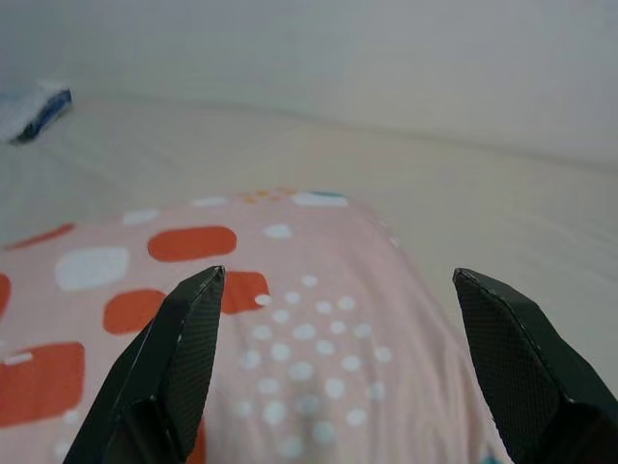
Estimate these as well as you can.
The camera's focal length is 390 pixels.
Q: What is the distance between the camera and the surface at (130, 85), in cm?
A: 84 cm.
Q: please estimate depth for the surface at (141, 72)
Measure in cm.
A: 82 cm.
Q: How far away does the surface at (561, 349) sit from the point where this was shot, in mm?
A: 74 mm.
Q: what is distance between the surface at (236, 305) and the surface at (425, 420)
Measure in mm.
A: 157 mm.
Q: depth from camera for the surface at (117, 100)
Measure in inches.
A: 33 in.
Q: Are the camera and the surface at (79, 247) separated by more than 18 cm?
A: Yes.
